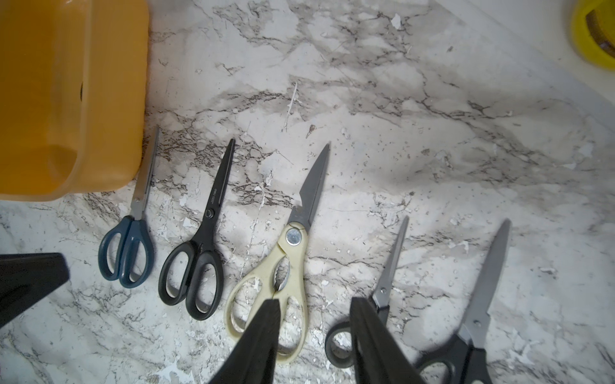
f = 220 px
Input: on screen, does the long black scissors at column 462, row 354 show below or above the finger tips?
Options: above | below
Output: below
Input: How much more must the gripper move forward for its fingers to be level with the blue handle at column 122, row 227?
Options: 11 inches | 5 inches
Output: 5 inches
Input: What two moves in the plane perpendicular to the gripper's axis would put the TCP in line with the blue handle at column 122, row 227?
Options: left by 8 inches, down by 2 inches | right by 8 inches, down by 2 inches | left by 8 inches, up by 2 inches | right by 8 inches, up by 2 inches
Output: left by 8 inches, down by 2 inches
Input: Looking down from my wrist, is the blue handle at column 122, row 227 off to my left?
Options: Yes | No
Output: Yes
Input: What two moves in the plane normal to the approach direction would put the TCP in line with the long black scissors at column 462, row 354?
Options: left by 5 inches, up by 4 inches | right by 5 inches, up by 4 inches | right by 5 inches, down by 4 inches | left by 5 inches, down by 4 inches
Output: right by 5 inches, down by 4 inches
